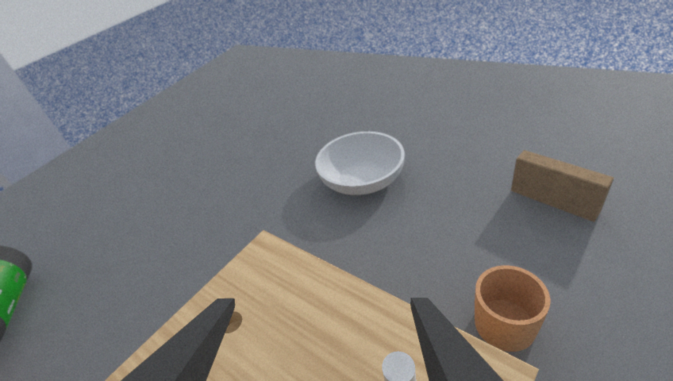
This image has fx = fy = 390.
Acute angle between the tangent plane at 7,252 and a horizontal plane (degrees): 53
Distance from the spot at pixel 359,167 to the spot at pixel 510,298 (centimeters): 18.3
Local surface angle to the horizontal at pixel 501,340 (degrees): 87
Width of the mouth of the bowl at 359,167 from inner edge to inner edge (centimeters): 7.6
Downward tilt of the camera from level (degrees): 40
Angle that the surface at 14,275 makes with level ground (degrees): 83
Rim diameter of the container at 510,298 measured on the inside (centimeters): 3.4
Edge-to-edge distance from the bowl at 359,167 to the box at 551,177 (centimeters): 8.9
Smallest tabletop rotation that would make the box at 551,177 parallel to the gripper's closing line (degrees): 43
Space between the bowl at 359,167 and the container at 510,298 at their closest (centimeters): 11.9
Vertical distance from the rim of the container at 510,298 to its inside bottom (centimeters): 3.1
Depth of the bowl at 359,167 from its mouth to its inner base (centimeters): 2.2
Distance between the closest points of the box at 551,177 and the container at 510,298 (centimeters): 9.3
